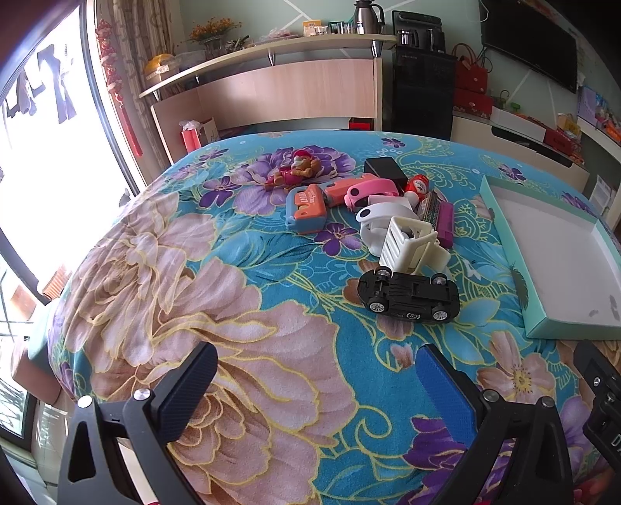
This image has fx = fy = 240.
| the spot at pixel (241, 356) camera distance | 16 cm. |
| the spot at pixel (447, 377) depth (from camera) | 8 cm. |
| est. distance the spot at pixel (447, 377) to the spot at pixel (163, 273) | 26 cm. |
| the spot at pixel (461, 401) camera depth | 6 cm. |
